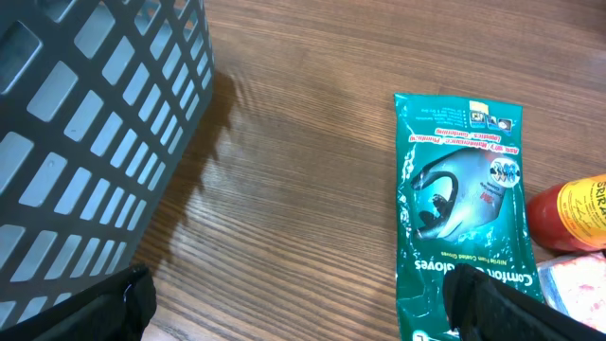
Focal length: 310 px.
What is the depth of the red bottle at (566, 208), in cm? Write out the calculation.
Physical span: about 6.1 cm
Opposite edges: (566, 184), (566, 250)
Apparent span = 250 - 184 = 66 px
Depth = focal length * physical span / apparent span = 310 * 6.1 / 66 = 28.7 cm
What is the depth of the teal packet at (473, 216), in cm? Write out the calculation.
Physical span: about 12.3 cm
Opposite edges: (398, 217), (525, 216)
Apparent span = sqrt((525 - 398)^2 + (217 - 216)^2) = 127 px
Depth = focal length * physical span / apparent span = 310 * 12.3 / 127 = 30.0 cm
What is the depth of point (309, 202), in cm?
31.4
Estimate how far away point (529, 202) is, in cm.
31.1
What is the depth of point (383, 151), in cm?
33.4
